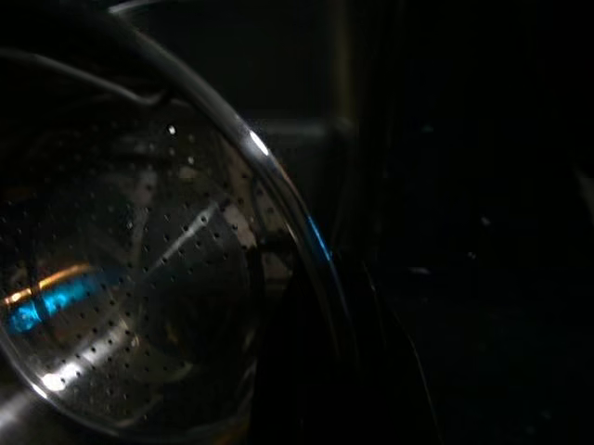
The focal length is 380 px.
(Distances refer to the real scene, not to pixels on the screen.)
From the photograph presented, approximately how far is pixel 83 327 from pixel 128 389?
30 millimetres

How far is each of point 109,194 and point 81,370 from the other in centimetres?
7.4

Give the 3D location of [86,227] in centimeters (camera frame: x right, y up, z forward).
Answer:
(-7.6, -0.3, 13.5)

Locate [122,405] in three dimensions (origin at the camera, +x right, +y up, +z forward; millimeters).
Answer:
(-66, -71, 141)

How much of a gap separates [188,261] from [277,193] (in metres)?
0.07

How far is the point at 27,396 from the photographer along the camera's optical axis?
0.15 metres

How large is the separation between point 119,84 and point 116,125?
24 mm

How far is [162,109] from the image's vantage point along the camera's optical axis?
4.31 inches

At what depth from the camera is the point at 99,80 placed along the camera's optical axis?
95 mm

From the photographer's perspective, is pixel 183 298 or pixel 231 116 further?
pixel 183 298

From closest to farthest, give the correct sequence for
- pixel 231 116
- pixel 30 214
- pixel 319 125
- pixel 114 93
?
pixel 231 116
pixel 114 93
pixel 30 214
pixel 319 125

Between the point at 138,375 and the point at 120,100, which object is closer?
the point at 120,100

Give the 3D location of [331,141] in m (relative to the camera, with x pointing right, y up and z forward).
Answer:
(0.033, 0.074, 0.366)

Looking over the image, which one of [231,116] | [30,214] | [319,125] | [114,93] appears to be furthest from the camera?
[319,125]

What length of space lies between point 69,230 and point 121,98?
0.202 ft

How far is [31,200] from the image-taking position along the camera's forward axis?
13.7cm

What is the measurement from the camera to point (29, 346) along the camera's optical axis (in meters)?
0.15

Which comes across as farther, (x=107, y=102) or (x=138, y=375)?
(x=138, y=375)

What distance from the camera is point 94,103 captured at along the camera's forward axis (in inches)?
4.24

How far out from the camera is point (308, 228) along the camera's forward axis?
0.06 m

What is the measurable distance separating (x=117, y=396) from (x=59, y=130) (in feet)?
0.32

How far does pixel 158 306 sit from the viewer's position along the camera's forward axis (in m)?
0.13

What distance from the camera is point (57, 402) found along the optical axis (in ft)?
0.49
